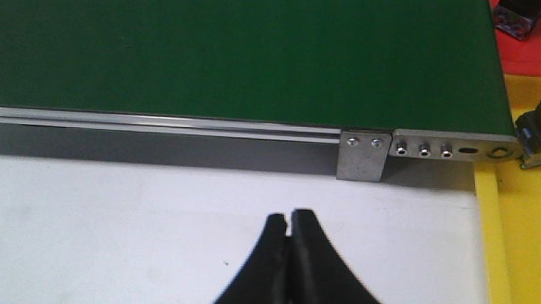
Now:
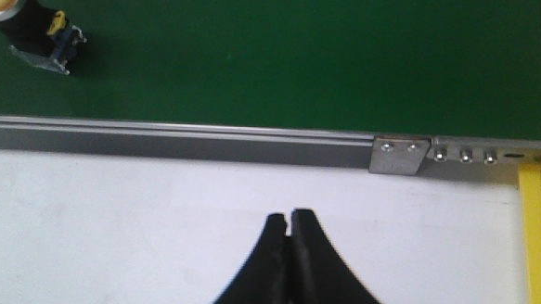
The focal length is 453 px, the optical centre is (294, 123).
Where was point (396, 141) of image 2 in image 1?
[361, 134]
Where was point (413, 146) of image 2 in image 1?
[376, 141]
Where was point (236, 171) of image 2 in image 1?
[208, 176]
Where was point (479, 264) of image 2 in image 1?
[441, 264]
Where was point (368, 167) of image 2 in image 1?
[336, 172]
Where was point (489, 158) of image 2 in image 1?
[445, 152]
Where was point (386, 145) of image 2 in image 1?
[352, 140]
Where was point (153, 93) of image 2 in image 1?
[134, 88]
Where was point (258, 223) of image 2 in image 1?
[227, 225]
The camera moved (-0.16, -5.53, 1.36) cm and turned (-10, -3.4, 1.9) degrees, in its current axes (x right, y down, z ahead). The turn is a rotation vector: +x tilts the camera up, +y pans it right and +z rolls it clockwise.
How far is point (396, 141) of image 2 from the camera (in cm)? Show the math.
Match in image 1: (361, 134)
Lens distortion: small
Corrected for the turn = (361, 134) rotated by (10, 3.4, -1.9) degrees = (389, 51)
Shift in y = 51 - 141 = -90 px
Pixels from centre = 51 - 123 = -72 px
Depth = (focal length · move down - pixels from centre · move ahead) / shift = (453 · (-5.53) - (-72) · 1.36) / (-90) = (-2505.09 - (-97.92)) / (-90) = -2407.17 / (-90) = 26.7 cm
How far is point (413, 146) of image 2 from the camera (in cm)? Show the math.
Match in image 1: (376, 141)
Lens distortion: small
Corrected for the turn = (376, 141) rotated by (10, 3.4, -1.9) degrees = (404, 58)
Shift in y = 58 - 146 = -88 px
Pixels from centre = 58 - 123 = -65 px
Depth = (focal length · move down - pixels from centre · move ahead) / shift = (453 · (-5.53) - (-65) · 1.36) / (-88) = (-2505.09 - (-88.4)) / (-88) = -2416.69 / (-88) = 27.5 cm
